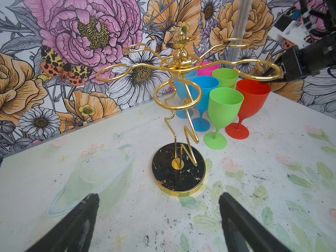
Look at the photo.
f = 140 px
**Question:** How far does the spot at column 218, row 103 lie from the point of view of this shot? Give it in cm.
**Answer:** 36.4 centimeters

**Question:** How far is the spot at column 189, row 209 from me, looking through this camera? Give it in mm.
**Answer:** 351 millimeters

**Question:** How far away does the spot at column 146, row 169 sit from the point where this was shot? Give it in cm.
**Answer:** 42.8 centimeters

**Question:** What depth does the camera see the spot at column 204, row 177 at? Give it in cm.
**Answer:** 38.2 centimeters

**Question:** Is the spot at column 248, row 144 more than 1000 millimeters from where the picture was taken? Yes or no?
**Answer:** No

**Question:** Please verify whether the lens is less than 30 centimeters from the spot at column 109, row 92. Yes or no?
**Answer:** No

